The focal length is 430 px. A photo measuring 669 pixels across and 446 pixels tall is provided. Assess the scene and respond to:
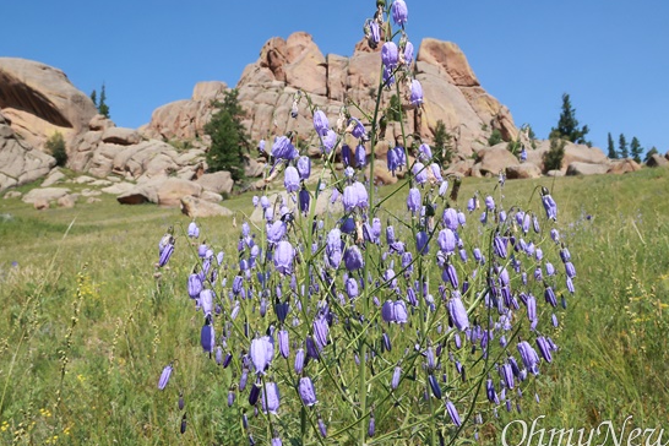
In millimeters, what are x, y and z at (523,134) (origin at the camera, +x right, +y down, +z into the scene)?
(1123, -526, 2558)

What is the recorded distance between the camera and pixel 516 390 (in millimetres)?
2700

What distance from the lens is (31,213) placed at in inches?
1335

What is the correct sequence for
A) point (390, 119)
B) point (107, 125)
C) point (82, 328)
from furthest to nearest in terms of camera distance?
1. point (107, 125)
2. point (82, 328)
3. point (390, 119)

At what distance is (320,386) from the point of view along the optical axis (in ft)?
8.75

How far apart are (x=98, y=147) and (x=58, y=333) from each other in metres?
65.5

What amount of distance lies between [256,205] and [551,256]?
403 cm

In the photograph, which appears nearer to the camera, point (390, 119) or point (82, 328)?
point (390, 119)

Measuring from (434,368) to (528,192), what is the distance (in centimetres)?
1559

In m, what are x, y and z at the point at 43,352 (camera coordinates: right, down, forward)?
(-2.50, 1.11, 3.76)

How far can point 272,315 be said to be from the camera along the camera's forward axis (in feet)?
10.3

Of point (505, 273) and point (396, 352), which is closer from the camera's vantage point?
point (505, 273)

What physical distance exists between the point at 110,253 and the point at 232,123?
47721 millimetres

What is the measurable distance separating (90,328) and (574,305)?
178 inches

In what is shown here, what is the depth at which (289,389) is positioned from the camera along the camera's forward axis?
2.53m

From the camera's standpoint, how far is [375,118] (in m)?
1.57

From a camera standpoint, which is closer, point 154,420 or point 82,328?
point 154,420

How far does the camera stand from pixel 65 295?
534 cm

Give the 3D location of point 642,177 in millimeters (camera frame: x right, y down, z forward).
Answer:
(11336, -1690, 15752)

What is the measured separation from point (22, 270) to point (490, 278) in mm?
7438

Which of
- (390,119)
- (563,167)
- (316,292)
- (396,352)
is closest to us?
(390,119)

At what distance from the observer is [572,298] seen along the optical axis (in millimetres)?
3905

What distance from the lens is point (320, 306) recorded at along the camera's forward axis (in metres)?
1.60
